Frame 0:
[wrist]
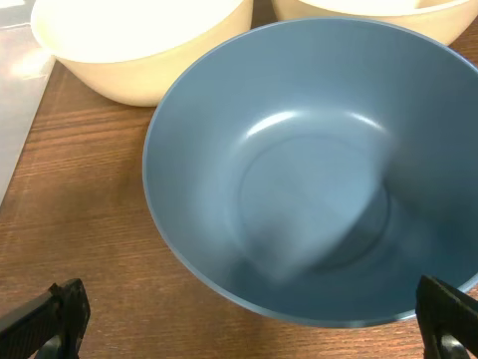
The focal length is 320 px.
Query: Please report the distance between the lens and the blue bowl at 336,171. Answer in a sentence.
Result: The blue bowl at 336,171 has a depth from the camera of 21.2cm.
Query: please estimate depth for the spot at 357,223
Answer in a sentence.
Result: The image puts the spot at 357,223 at a depth of 19.2cm.
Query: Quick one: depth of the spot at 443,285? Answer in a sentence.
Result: Relative to the camera, the spot at 443,285 sits at a depth of 8.0cm.
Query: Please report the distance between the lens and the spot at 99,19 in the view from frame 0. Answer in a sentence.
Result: The distance from the camera to the spot at 99,19 in the view from frame 0 is 28.8cm.
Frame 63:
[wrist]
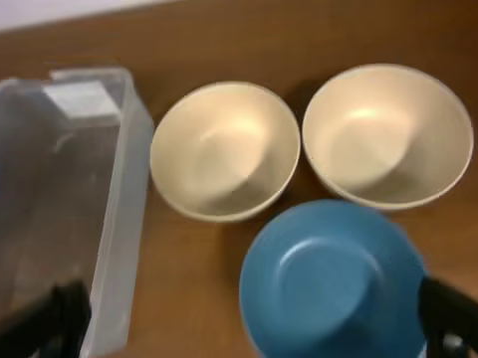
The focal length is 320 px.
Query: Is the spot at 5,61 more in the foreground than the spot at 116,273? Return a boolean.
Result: False
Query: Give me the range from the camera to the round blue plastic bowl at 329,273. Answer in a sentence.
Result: Relative to the camera, the round blue plastic bowl at 329,273 sits at a depth of 35.1cm.
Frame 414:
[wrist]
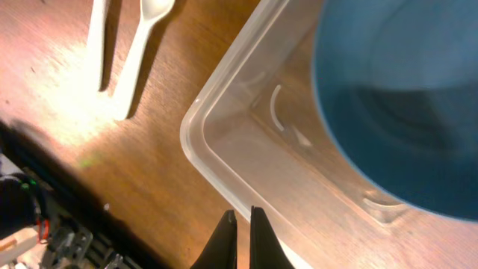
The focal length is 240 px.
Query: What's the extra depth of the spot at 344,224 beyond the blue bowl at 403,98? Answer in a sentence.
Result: The spot at 344,224 sits deeper in the scene than the blue bowl at 403,98, by 4.2cm.
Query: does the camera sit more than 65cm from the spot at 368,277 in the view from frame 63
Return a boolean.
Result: False
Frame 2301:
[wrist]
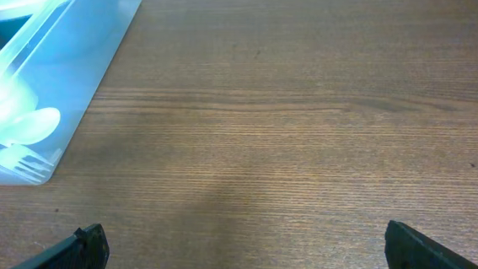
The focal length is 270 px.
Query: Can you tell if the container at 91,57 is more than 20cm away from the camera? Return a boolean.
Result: True
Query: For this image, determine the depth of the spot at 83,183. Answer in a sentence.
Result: The camera sees the spot at 83,183 at a depth of 23.1cm.
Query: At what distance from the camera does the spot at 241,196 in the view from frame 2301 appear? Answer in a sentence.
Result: The depth at the spot at 241,196 in the view from frame 2301 is 21.6cm.
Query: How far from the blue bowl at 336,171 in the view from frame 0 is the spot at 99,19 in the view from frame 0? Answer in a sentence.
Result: The direct distance between the spot at 99,19 in the view from frame 0 and the blue bowl at 336,171 in the view from frame 0 works out to 24.6cm.
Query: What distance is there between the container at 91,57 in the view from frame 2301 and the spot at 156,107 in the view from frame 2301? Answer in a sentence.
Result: The actual distance between the container at 91,57 in the view from frame 2301 and the spot at 156,107 in the view from frame 2301 is close to 8.5cm.
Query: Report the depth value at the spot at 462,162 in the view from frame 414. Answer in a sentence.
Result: Along the camera's viewing axis, the spot at 462,162 in the view from frame 414 is 15.9cm out.
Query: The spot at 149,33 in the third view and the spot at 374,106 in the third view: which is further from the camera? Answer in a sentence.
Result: Measured from the camera, the farther of the spot at 149,33 in the third view and the spot at 374,106 in the third view is the spot at 149,33 in the third view.
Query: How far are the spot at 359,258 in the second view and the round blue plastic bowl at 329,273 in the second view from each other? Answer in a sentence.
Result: The spot at 359,258 in the second view and the round blue plastic bowl at 329,273 in the second view are 3.8cm apart.
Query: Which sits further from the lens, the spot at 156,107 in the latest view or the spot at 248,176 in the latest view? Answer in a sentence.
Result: As for the spot at 248,176 in the latest view and the spot at 156,107 in the latest view, the farther away is the spot at 156,107 in the latest view.
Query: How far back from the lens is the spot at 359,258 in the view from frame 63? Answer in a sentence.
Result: The range from the camera to the spot at 359,258 in the view from frame 63 is 35.1cm.
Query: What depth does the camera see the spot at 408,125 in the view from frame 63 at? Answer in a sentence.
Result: The spot at 408,125 in the view from frame 63 lies at roughly 38.8cm from the camera.
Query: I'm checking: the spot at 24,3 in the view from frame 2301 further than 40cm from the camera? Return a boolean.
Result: False
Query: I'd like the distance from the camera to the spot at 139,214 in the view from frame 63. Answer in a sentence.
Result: Seen from the camera, the spot at 139,214 in the view from frame 63 lies at a depth of 40.1cm.
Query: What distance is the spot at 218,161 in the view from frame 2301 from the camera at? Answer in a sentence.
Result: The range from the camera to the spot at 218,161 in the view from frame 2301 is 23.6cm.
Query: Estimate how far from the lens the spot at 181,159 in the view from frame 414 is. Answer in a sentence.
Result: The image puts the spot at 181,159 in the view from frame 414 at a depth of 25.0cm.
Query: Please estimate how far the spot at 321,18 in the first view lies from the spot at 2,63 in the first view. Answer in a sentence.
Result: The spot at 321,18 in the first view and the spot at 2,63 in the first view are 31.7cm apart.
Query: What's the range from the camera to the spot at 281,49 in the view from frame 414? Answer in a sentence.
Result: The estimated depth of the spot at 281,49 in the view from frame 414 from the camera is 19.7cm.
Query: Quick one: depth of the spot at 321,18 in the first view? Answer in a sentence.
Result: The spot at 321,18 in the first view appears at a camera distance of 18.5cm.
